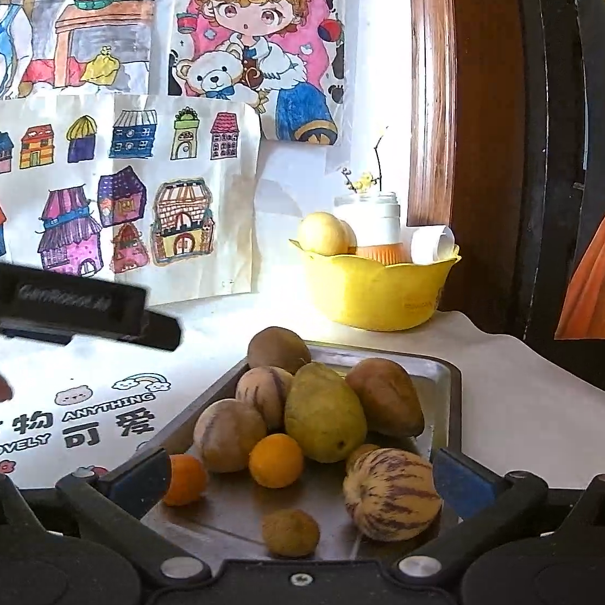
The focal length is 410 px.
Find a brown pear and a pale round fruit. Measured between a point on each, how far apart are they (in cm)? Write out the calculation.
Brown pear: pixel (387, 394), depth: about 27.2 cm
Pale round fruit: pixel (323, 232), depth: about 42.9 cm
Difference across the image: about 16.3 cm
Depth difference = 42.9 - 27.2 = 15.7 cm
Total distance = sqrt(difference across the image^2 + depth difference^2) = sqrt(16.3^2 + 15.7^2) = 22.6 cm
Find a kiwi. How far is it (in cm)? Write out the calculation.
Location: (278, 349)
Edge pixels: (248, 345), (310, 353)
Size in the image = sqrt((310 - 248)^2 + (353 - 345)^2) = 63 px
True size: about 5.6 cm
Depth = focal length * true size / size in the image = 410 * 5.6 / 63 = 36.4 cm
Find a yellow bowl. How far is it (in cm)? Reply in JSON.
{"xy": [376, 291], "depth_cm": 43.2}
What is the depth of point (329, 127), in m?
0.519
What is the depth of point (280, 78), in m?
0.452
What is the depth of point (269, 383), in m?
0.290
